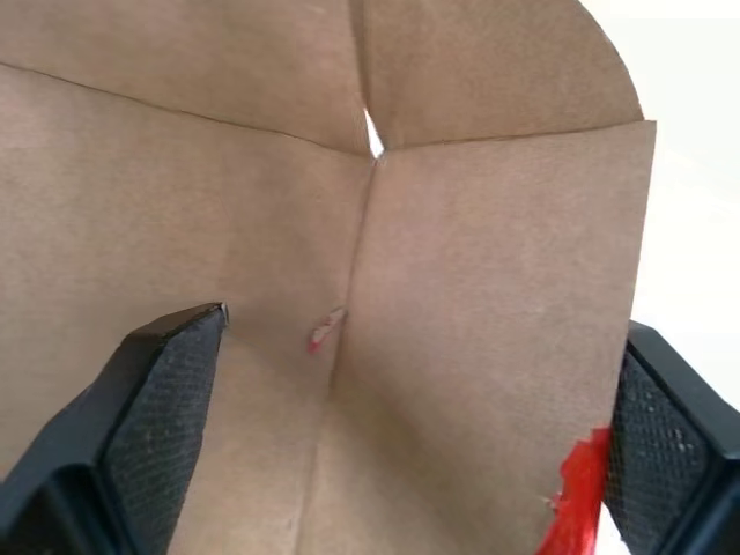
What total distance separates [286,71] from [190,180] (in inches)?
1.30

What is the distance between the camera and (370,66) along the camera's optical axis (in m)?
0.099

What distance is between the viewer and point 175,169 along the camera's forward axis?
0.344 feet

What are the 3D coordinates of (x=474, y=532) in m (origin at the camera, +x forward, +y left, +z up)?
(0.078, -0.019, -0.044)

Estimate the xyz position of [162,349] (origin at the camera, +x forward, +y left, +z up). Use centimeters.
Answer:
(7.1, 3.1, -1.1)

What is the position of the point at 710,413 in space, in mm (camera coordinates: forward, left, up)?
(62, -47, -19)

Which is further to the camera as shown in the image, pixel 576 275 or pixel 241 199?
pixel 241 199

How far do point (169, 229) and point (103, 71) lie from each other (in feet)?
0.117

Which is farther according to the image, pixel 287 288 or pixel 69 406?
pixel 287 288

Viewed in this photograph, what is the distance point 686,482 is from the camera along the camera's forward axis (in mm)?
62

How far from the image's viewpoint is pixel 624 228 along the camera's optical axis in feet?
0.246

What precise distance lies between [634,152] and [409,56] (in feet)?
0.151

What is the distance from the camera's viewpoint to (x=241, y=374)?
104 millimetres

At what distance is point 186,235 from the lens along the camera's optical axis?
10.4 cm

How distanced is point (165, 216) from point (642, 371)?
0.097 m

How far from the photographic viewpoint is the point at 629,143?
7.8cm

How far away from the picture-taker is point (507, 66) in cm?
8.3

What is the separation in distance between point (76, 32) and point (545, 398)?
110 millimetres

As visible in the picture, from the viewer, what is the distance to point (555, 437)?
7.3 cm

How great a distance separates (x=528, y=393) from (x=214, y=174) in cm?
8.3

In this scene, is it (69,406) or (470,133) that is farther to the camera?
(470,133)
